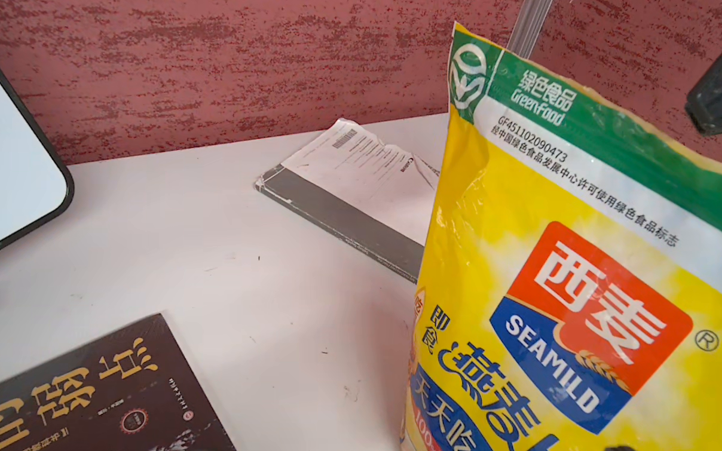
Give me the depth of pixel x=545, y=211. ~14.6cm
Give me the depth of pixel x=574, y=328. ~14.3cm
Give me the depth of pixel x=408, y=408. ~25.4cm
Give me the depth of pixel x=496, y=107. ~15.9cm
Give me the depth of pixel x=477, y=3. ~62.1cm
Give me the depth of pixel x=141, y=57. ~45.5cm
